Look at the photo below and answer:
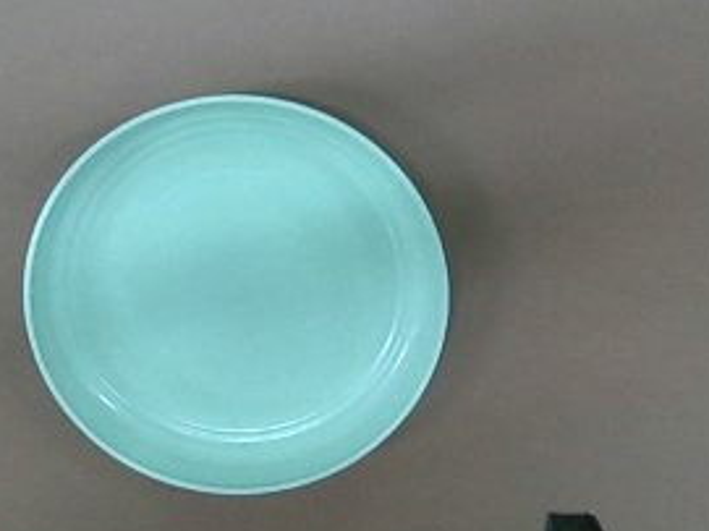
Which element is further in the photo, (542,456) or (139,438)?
(542,456)

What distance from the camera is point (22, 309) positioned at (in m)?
0.499

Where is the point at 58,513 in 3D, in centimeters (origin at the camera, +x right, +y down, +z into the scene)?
(-15.4, 12.8, 53.6)

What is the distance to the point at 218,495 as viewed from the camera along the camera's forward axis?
53.8 centimetres

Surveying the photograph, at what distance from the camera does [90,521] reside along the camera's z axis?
0.539m

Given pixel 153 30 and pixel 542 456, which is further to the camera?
pixel 542 456

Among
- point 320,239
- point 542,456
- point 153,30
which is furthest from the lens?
point 542,456

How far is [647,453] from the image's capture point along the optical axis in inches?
21.45

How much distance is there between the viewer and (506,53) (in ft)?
1.549

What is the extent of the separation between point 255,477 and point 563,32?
263 millimetres

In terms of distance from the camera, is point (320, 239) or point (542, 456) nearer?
point (320, 239)

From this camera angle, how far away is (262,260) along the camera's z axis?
1.618 feet

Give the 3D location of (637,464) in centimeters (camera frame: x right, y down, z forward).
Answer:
(14.6, 10.2, 54.7)

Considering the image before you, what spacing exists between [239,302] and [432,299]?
0.094m

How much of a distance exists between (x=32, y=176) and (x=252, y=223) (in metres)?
0.107

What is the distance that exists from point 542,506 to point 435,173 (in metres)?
0.190

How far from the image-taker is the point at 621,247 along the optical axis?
0.507m

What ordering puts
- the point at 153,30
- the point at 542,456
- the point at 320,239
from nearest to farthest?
the point at 153,30 → the point at 320,239 → the point at 542,456

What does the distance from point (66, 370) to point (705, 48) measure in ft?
1.117

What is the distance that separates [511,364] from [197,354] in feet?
0.517

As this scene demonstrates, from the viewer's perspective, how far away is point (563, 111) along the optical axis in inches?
19.00

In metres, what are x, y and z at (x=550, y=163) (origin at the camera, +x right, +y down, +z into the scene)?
(0.094, -0.050, 0.491)

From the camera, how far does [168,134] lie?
0.466 meters
